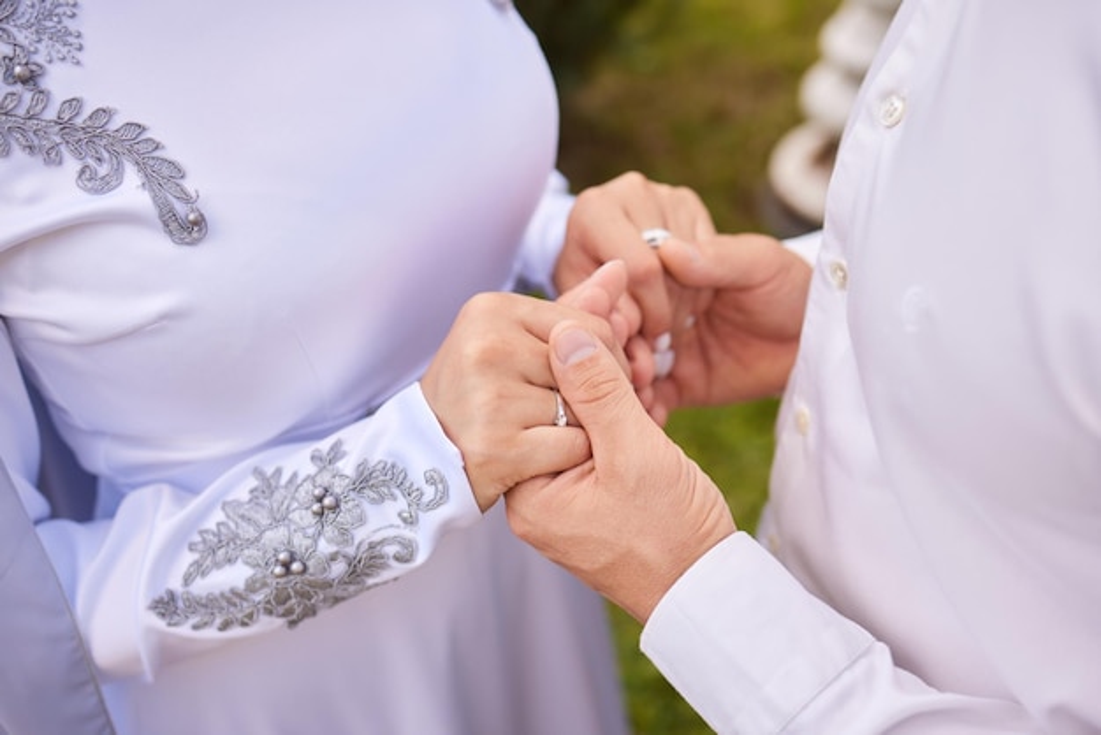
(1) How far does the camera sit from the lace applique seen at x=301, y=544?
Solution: It's 94.1 cm away.
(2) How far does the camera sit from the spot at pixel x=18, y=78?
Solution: It's 86.4 cm away.
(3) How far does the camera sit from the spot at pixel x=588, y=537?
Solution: It's 94.1 cm away.
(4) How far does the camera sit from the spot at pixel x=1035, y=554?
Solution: It's 86.5 cm away.
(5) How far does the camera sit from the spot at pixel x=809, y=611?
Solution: It's 92.2 cm away.
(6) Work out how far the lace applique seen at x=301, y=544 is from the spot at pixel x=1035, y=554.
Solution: roughly 38.8 cm
